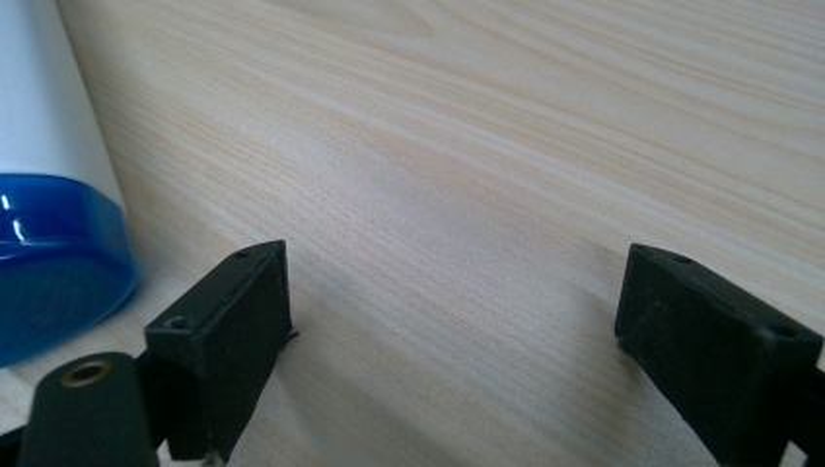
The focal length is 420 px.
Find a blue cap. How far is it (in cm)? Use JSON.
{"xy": [67, 261], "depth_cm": 8.6}
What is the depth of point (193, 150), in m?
0.131
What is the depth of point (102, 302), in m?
0.099
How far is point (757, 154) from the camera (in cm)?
13.0
